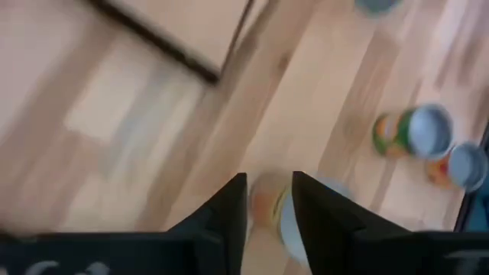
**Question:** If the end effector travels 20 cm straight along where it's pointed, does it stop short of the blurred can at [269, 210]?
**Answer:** no

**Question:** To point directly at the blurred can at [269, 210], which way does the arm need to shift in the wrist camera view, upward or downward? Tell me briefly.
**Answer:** I'd say down.

